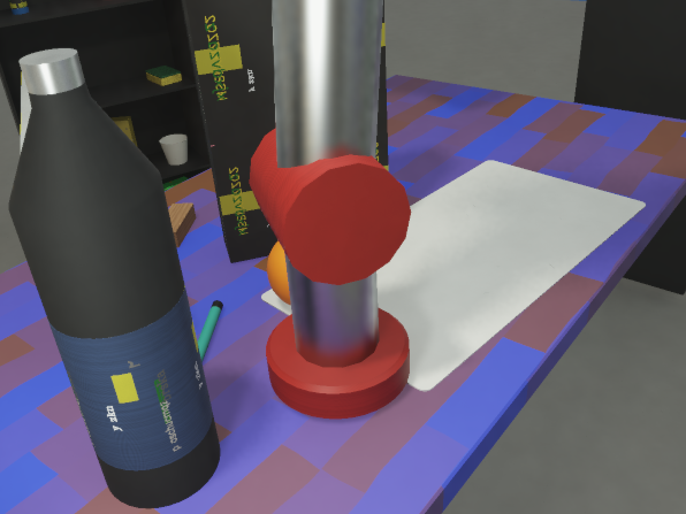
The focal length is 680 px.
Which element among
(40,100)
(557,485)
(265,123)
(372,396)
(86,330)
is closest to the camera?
(40,100)

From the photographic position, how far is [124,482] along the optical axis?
18.53 inches

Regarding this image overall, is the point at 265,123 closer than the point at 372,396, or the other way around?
the point at 372,396

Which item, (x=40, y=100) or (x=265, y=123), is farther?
(x=265, y=123)

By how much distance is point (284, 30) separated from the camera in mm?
418

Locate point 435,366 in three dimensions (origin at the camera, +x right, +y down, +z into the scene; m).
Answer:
(0.079, 0.094, 0.592)

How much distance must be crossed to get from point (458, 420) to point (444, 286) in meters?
0.181

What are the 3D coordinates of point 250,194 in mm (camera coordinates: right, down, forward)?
(-98, -66, 717)

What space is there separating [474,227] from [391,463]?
35.7 cm

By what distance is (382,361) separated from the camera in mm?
548

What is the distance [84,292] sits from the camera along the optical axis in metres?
0.382

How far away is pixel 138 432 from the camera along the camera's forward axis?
443mm

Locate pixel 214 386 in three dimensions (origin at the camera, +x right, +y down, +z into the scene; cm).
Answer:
(-11.1, 11.2, 58.7)

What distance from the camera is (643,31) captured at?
65.48 inches

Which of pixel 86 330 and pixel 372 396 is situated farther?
pixel 372 396

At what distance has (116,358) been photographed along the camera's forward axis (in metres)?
0.409

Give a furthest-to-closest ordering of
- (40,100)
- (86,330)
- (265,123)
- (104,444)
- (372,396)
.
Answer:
1. (265,123)
2. (372,396)
3. (104,444)
4. (86,330)
5. (40,100)

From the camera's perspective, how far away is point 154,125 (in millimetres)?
2264

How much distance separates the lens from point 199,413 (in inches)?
18.62

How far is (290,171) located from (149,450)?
0.210 meters

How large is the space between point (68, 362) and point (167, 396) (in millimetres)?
66

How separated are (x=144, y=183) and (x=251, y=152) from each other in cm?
31.8

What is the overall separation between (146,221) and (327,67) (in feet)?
0.475
